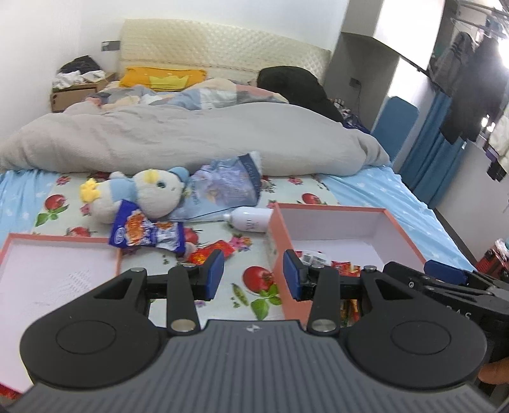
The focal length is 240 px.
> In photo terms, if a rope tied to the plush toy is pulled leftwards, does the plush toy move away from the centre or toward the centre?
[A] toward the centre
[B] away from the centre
[B] away from the centre
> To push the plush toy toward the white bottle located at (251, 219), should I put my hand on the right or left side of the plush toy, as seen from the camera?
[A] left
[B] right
[A] left
